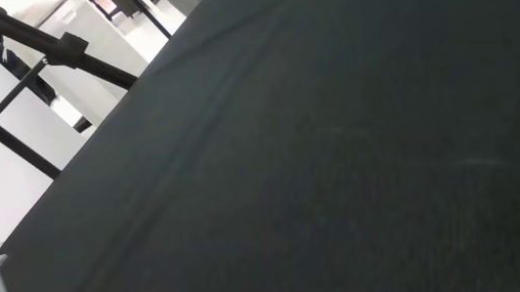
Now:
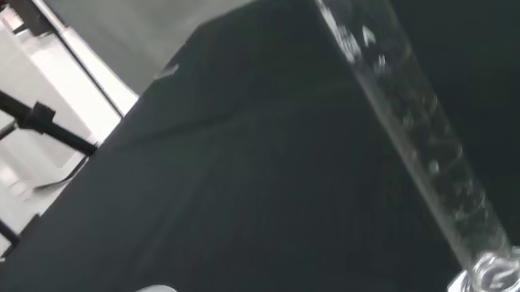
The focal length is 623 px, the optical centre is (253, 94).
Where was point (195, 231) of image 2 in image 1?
[221, 141]
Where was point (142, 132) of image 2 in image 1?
[182, 52]
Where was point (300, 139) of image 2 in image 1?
[355, 9]
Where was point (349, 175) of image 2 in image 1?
[422, 31]
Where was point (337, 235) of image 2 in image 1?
[403, 109]
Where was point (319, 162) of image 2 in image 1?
[380, 27]
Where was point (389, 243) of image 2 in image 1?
[486, 103]
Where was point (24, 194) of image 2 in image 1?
hidden
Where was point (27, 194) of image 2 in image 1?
hidden
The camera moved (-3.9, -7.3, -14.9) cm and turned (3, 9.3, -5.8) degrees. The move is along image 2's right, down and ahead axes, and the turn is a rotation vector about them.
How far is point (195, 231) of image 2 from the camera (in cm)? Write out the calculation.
In image 1: (221, 141)
Lens distortion: small
Without the rotation = (221, 141) rotated by (-3, -9.3, 5.8) degrees = (111, 167)
Shift in x = 111 − 195 = -84 px
Pixels from centre = 111 − 253 = -142 px
Depth = (focal length × move right − pixels from centre × move ahead) / shift = (623 × (-3.9) − (-142) × (-14.9)) / (-84) = (-2429.7 − 2115.8) / (-84) = -4545.5 / (-84) = 54.1 cm
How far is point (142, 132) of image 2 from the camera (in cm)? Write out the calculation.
In image 1: (182, 52)
Lens distortion: small
Without the rotation = (182, 52) rotated by (-3, -9.3, 5.8) degrees = (80, 71)
Shift in x = 80 − 142 = -62 px
Pixels from centre = 80 − 253 = -173 px
Depth = (focal length × move right − pixels from centre × move ahead) / shift = (623 × (-3.9) − (-173) × (-14.9)) / (-62) = (-2429.7 − 2577.7) / (-62) = -5007.4 / (-62) = 80.8 cm
